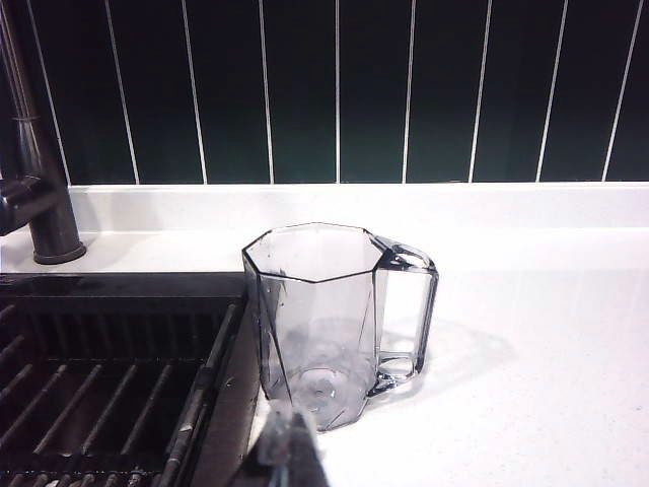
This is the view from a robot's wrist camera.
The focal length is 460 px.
The gripper tips — how far from the faucet? Reply in plain English.
My estimate: 42.9 cm.
